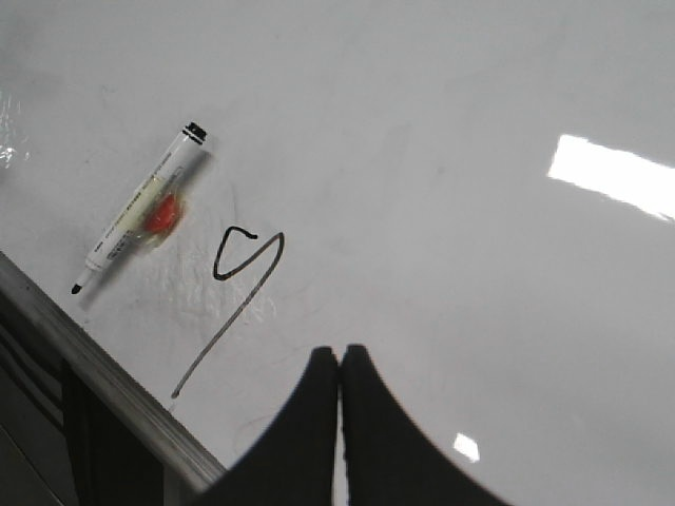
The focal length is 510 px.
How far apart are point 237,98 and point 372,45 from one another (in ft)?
0.338

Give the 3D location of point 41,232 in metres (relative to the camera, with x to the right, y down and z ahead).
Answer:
(-0.230, -0.007, 0.399)

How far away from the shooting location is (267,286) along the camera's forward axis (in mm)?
318

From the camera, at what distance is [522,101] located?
0.972 feet

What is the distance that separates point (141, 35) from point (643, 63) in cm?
36.7

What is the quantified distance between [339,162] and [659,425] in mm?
216

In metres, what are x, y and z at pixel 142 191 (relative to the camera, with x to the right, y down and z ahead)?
(-0.137, -0.035, 0.357)

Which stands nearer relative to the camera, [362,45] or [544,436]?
[544,436]

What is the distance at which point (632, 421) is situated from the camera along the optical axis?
0.233 m

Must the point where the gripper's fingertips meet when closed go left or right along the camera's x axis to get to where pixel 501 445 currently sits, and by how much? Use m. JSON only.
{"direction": "right", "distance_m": 0.075}

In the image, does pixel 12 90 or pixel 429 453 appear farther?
pixel 12 90

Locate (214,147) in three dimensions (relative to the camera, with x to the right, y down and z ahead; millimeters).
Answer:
(-90, -68, 368)

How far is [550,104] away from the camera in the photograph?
0.290 metres

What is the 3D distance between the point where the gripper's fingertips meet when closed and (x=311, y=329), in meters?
0.184

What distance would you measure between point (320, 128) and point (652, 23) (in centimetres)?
19.7

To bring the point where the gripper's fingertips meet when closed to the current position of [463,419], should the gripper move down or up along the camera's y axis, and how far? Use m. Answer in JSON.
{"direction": "down", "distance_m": 0.056}

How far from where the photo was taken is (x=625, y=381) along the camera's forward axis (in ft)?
0.781

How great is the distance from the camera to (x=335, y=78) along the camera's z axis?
34.7 cm

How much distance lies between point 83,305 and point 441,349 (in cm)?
24.9

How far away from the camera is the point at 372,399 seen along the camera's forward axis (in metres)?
0.087

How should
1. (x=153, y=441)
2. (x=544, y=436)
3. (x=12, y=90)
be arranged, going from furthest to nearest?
(x=12, y=90)
(x=153, y=441)
(x=544, y=436)

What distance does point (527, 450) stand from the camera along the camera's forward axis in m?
0.243

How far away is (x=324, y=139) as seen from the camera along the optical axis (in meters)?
0.336

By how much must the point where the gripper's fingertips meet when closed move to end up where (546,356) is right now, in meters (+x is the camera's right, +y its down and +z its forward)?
(0.099, 0.024, 0.135)

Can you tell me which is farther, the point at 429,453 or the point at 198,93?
the point at 198,93

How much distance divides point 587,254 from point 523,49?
12.9 cm

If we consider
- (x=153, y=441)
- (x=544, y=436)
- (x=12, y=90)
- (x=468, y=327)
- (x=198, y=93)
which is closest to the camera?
(x=544, y=436)
